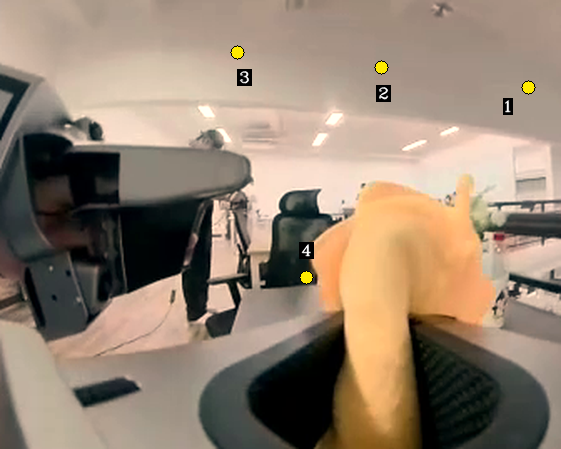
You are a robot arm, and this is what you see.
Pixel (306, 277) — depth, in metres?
approximately 1.46 metres

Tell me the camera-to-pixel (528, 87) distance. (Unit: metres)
approximately 2.36 metres

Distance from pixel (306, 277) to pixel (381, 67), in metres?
approximately 2.68 metres

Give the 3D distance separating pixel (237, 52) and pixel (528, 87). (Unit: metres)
approximately 4.45 metres

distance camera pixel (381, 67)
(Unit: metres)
approximately 2.56 metres

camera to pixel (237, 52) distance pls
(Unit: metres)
approximately 2.62 metres

